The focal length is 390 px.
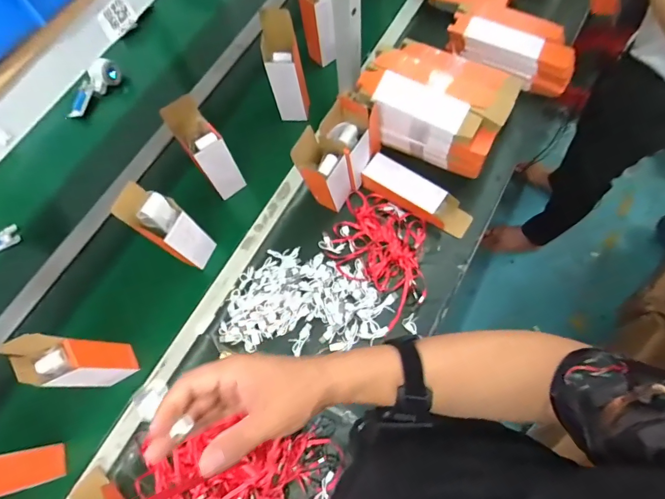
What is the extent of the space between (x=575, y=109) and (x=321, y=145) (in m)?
0.89

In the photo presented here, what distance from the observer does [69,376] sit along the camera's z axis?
67.9cm

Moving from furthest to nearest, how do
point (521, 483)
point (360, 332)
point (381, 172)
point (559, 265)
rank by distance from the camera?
point (559, 265), point (381, 172), point (360, 332), point (521, 483)

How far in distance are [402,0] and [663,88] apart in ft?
2.27

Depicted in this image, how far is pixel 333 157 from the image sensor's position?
0.70m

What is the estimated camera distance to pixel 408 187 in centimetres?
81.7

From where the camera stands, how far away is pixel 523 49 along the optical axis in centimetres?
92.0

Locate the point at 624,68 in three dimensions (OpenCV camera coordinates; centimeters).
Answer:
(68.1, -42.1, 86.6)

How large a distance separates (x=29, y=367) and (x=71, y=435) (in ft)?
1.10

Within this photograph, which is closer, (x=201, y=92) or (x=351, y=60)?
(x=351, y=60)

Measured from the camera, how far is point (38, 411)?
0.84m

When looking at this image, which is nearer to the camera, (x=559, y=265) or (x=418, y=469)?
(x=418, y=469)

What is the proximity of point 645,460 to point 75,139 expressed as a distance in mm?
1254

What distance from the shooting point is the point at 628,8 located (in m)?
0.80

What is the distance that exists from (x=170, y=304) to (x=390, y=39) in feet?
2.97

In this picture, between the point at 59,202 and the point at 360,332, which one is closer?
the point at 360,332

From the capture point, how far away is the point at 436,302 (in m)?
0.77

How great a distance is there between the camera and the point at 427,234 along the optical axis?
830 millimetres

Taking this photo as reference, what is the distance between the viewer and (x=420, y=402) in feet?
1.20

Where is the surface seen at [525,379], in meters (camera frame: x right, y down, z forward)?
(0.192, 0.129, 0.375)

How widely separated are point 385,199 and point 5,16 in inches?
26.11

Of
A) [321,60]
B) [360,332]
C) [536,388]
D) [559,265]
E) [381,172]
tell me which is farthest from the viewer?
[559,265]

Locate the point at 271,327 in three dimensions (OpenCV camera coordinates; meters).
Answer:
(-0.121, 0.157, 0.782)
